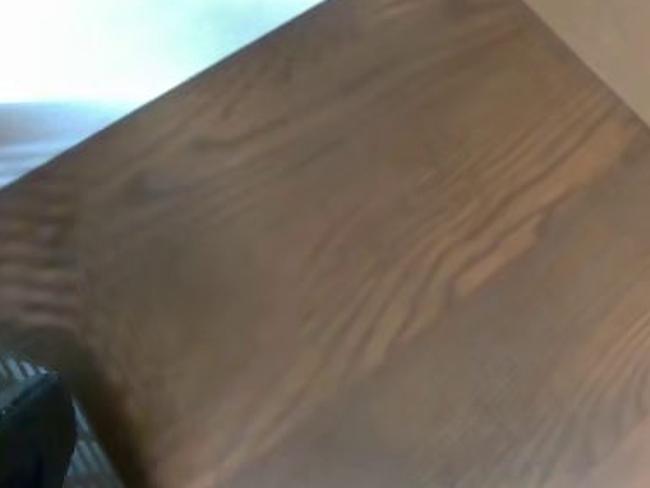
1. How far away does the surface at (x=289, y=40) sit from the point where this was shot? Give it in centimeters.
61.6 centimeters
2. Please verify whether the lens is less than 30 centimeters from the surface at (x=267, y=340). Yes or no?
no
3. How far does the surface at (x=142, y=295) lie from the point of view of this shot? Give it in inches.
21.6 inches
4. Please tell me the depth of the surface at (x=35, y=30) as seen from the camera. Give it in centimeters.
46.8 centimeters
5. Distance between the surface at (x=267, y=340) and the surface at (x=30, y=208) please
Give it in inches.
10.7 inches
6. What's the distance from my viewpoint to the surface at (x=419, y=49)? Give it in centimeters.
59.7 centimeters
